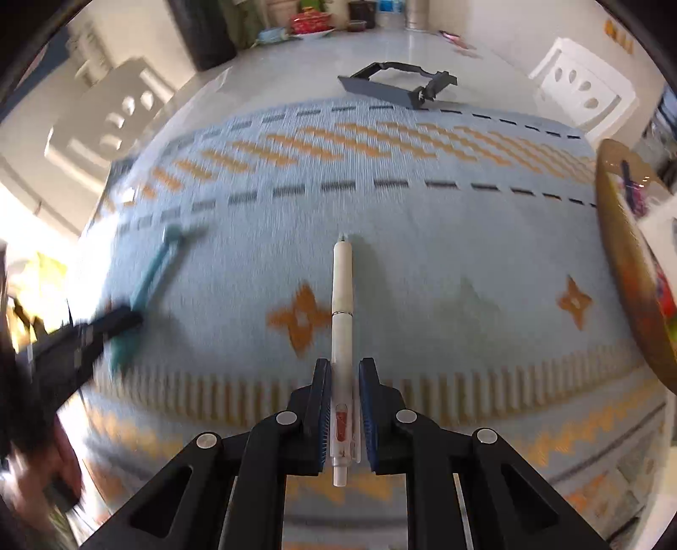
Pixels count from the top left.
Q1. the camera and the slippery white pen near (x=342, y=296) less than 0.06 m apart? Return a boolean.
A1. False

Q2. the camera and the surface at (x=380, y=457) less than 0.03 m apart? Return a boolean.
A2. False

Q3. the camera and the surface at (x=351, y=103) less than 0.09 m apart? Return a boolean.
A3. False

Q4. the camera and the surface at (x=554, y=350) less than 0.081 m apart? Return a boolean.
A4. False

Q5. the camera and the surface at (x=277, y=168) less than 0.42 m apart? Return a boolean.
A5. True

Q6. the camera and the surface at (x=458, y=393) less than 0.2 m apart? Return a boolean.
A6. True

